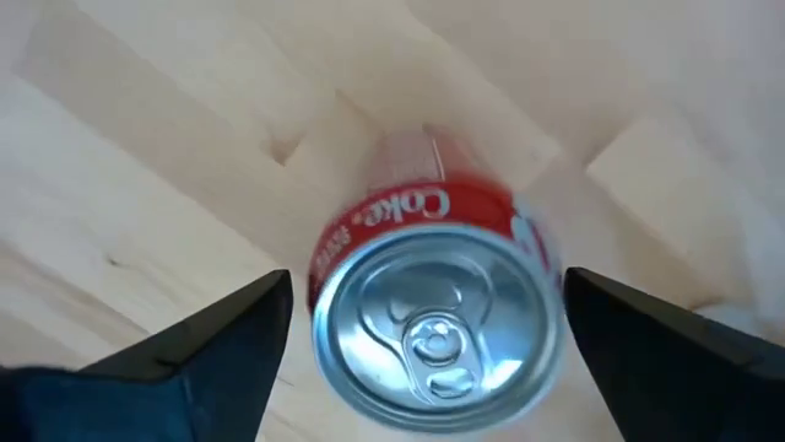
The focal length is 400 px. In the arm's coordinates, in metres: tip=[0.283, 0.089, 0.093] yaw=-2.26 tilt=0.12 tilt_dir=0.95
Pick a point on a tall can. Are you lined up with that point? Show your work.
Tall can: pixel (434, 278)
Going straight down, the gripper lands at: (433, 290)
Offset right in the picture ≈ 0.000 m
Offset up in the picture ≈ 0.014 m
Picture right, in the arm's axes = (cos(yaw), sin(yaw)) = (cos(-2.26), sin(-2.26)) = (-0.636, -0.772)
Picture up, in the arm's axes = (-sin(yaw), cos(yaw)) = (0.772, -0.636)
Move = offset right × picture right + offset up × picture up = 0.000 × (-0.636, -0.772) + 0.014 × (0.772, -0.636) = (0.011, -0.009) m
Goal = tip + move = (0.283, 0.089) + (0.011, -0.009) = (0.294, 0.080) m
Length of the move = √(0.011² + (-0.009)²) = 0.014 m
Lined up (within 0.02 m)? 0.014 < 0.02, so yes
